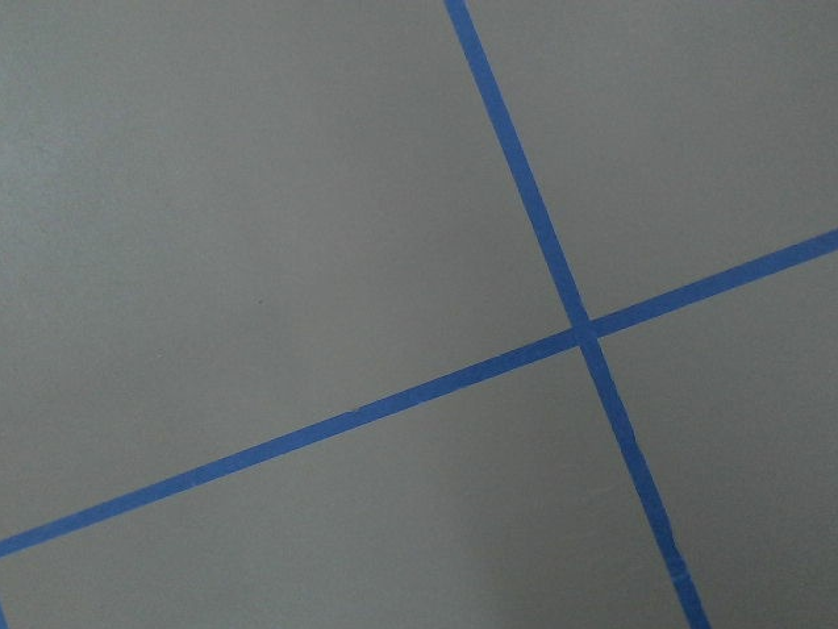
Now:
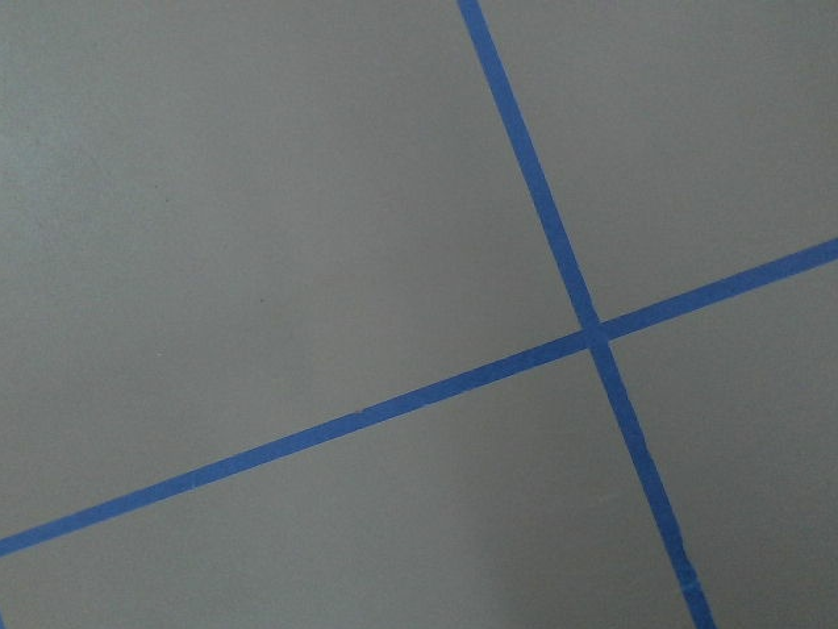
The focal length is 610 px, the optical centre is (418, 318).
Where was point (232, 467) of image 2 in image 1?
[231, 466]
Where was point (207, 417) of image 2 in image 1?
[206, 417]
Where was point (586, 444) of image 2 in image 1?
[577, 439]
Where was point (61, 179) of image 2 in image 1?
[63, 185]
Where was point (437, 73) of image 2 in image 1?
[429, 79]
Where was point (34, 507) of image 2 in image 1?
[37, 507]
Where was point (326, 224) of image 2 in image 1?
[322, 227]
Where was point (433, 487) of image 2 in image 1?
[428, 483]
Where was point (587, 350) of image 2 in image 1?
[577, 347]
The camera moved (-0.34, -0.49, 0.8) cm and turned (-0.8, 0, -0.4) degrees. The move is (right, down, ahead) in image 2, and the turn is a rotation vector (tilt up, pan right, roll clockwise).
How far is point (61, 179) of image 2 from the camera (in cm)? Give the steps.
In image 1: (63, 185)
Lens distortion: small
With the camera's turn undone = (63, 185) rotated by (0.8, 0, 0.4) degrees = (63, 174)
Parallax in y = 174 - 179 = -5 px, too small to triangulate
Depth by eye ~ 36.3 cm
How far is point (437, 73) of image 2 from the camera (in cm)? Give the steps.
In image 1: (429, 79)
Lens distortion: small
With the camera's turn undone = (429, 79) rotated by (0.8, 0, 0.4) degrees = (431, 69)
Parallax in x = 431 - 437 = -6 px, too small to triangulate
Depth by eye ~ 32.8 cm
